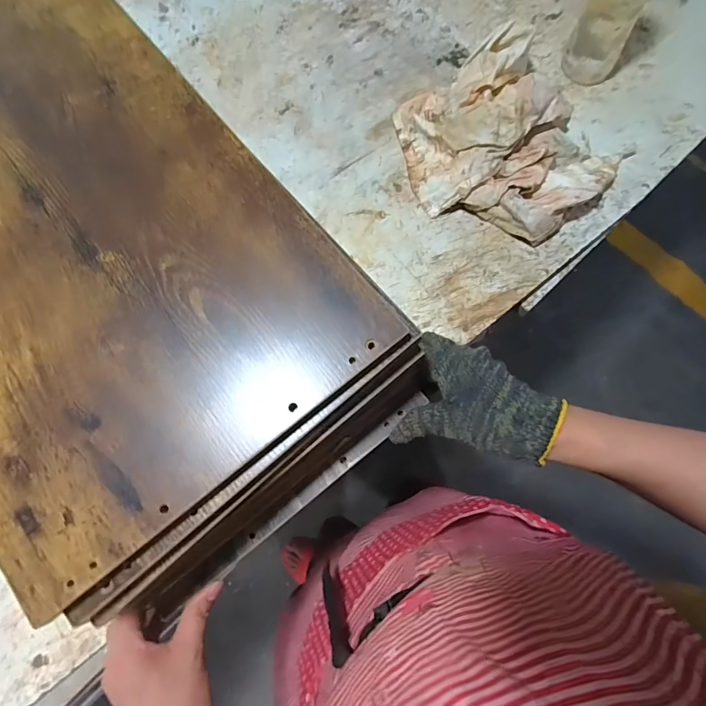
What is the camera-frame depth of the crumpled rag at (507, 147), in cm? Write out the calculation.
Opposite edges: (425, 92), (539, 245)
Actual size across the line of sight ≈ 20.7 cm
Size in pixels = √((539 - 425)² + (245 - 92)²) = 191 px
Focal length ≈ 430 px
Distance = focal length × actual size / size in pixels = 430 × 20.7 / 191 = 46.6 cm
